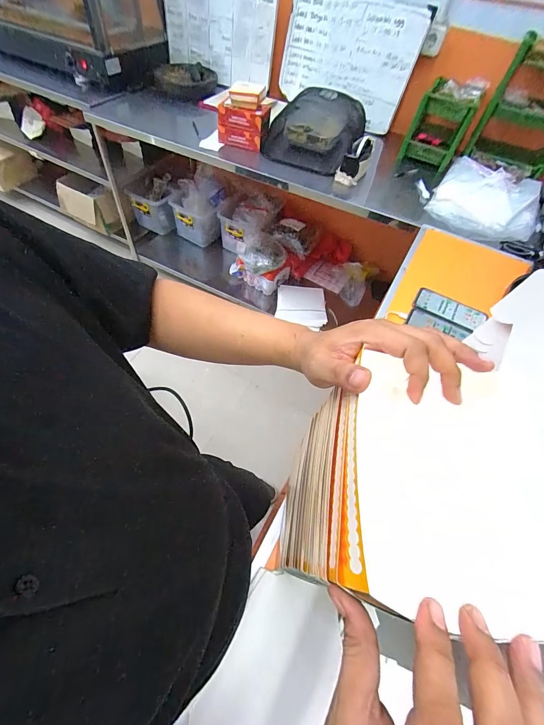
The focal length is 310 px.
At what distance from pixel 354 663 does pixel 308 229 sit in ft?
6.64

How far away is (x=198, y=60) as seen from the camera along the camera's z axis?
1.66m

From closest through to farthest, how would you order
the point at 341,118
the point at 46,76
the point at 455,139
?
the point at 455,139 → the point at 341,118 → the point at 46,76

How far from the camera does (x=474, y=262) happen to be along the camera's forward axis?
1070mm

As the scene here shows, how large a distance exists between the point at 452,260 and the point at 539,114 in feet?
2.15

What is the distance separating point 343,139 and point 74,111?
165.0 centimetres

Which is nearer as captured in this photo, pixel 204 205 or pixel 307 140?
pixel 307 140

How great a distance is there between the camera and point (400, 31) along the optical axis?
122.0 centimetres

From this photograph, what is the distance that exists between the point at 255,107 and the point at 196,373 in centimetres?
115.6

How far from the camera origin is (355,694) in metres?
0.18

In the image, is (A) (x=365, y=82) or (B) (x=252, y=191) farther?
(B) (x=252, y=191)

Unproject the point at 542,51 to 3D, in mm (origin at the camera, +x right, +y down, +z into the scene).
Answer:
(863, -1007, 1033)

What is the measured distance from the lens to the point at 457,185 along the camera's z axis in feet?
3.81

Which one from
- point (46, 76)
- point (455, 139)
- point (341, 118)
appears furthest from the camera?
point (46, 76)

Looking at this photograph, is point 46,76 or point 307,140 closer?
point 307,140

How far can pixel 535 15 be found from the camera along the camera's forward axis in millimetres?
1075

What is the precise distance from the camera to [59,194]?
1982mm

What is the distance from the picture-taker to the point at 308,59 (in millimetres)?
1489

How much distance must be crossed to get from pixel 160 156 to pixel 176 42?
56.0 cm

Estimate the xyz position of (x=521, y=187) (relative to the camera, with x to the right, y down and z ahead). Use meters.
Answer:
(0.890, -0.637, 1.160)

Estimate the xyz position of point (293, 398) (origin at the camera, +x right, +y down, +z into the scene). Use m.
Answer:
(0.099, 0.174, 1.620)

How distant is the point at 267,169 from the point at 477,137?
86.3 centimetres

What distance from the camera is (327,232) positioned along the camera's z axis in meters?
1.92
